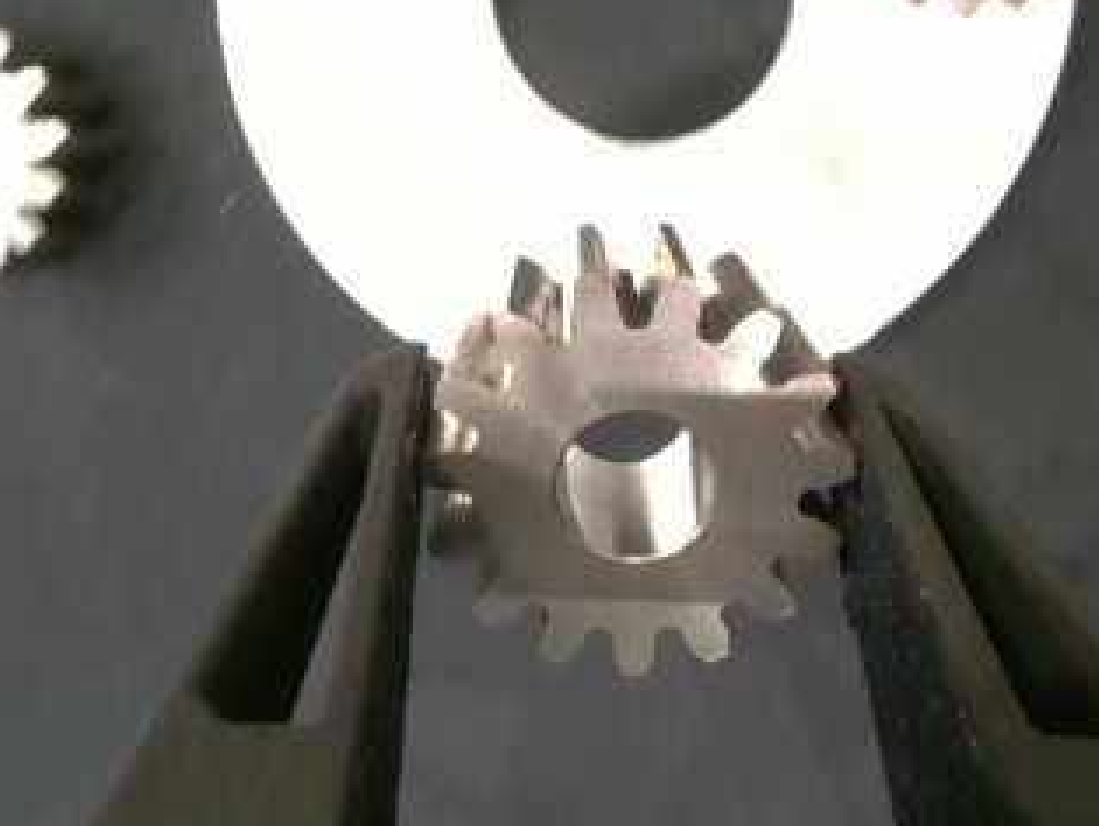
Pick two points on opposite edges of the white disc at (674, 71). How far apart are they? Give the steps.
Real size ≈ 13.6 cm
Endpoints: (229, 71), (1055, 71)
Size in pixels = 1055 - 229 = 826 px
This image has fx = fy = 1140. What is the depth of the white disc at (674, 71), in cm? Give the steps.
Distance from the camera = focal length * real size / size in pixels = 1140 * 13.6 / 826 = 18.8 cm
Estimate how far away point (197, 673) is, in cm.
7.9
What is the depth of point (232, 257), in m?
0.201
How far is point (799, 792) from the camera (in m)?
0.220
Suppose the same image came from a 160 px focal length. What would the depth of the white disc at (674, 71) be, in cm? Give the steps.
Distance from the camera = focal length * real size / size in pixels = 160 * 13.6 / 826 = 2.6 cm
